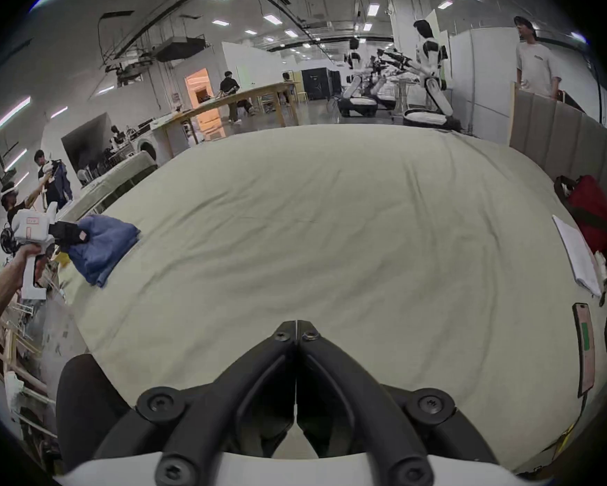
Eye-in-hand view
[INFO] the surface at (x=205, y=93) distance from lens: 200.6 inches
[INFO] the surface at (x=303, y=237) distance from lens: 11.4 inches
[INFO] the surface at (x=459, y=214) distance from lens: 10.9 inches
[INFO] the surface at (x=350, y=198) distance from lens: 13.7 inches
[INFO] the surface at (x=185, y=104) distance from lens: 207.3 inches
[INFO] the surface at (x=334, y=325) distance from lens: 7.4 inches
